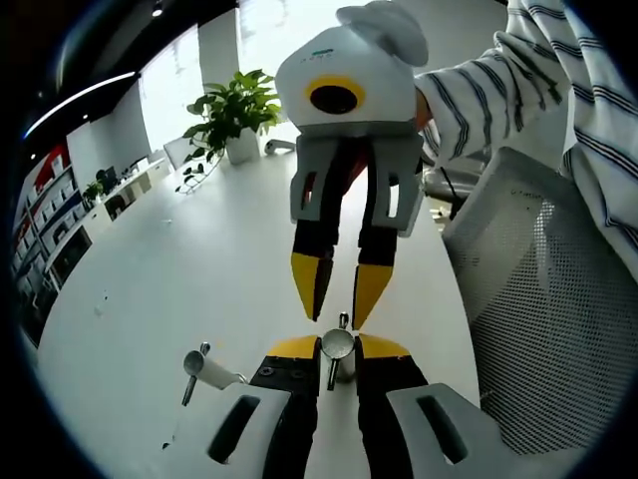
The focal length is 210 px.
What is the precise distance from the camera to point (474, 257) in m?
0.232

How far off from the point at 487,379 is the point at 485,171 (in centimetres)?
24.8

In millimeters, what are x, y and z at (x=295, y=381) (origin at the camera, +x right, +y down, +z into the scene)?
(-14, 52, 66)

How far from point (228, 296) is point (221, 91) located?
0.743 metres

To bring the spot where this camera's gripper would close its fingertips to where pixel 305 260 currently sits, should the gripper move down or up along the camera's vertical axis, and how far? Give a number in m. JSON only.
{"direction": "up", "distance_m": 0.047}

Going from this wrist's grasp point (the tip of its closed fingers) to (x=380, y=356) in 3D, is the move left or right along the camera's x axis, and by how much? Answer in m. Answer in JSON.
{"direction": "right", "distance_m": 0.018}

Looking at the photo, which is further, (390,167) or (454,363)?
(454,363)

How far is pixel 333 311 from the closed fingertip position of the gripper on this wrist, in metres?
0.090

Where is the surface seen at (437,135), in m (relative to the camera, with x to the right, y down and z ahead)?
(0.101, -0.105, 0.167)

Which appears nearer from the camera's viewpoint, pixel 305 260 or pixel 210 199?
pixel 305 260

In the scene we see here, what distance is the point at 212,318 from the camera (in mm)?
202

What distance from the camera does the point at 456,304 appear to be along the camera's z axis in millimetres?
191

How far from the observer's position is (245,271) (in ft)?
0.848

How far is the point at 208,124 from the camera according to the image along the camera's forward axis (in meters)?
0.540

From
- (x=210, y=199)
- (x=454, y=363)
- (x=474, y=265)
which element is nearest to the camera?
(x=454, y=363)

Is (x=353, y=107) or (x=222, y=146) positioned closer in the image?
(x=353, y=107)

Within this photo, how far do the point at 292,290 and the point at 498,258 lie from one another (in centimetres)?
24.8

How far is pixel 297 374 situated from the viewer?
71mm

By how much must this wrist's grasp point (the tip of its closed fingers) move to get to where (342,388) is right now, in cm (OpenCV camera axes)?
(0.4, 6.2, 2.8)

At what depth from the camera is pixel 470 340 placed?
15.7 centimetres

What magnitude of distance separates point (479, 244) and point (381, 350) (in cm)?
22.0

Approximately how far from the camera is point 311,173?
5.40 inches

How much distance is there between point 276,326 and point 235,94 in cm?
76.5

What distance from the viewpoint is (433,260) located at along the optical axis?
24.4cm

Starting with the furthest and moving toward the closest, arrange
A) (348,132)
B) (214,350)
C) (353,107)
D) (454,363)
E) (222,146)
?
1. (222,146)
2. (214,350)
3. (454,363)
4. (348,132)
5. (353,107)

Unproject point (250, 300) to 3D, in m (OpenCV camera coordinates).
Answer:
(-0.095, 0.066, 0.221)

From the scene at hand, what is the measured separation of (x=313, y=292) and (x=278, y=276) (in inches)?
4.85
